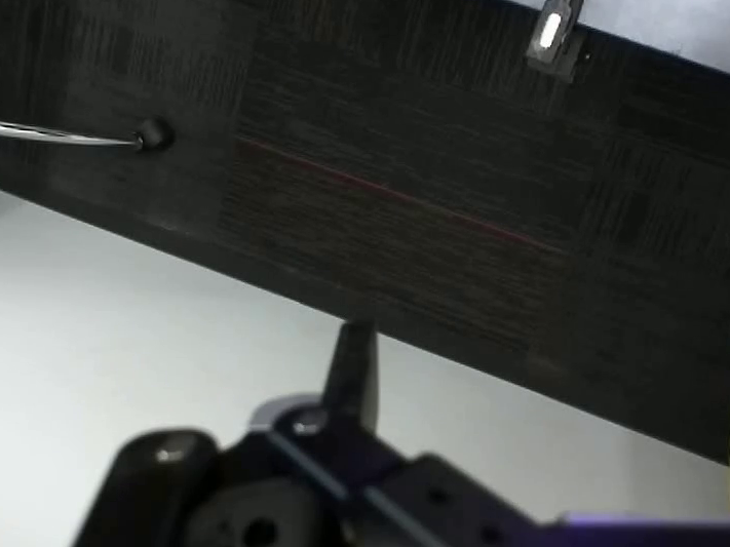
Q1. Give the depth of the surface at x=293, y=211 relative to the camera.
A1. 1.257 m

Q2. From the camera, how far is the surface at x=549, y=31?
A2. 0.411 m

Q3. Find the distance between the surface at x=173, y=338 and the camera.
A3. 1.117 m

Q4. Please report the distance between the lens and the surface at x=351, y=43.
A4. 1.145 m

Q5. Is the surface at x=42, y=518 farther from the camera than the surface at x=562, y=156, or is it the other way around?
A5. the surface at x=562, y=156

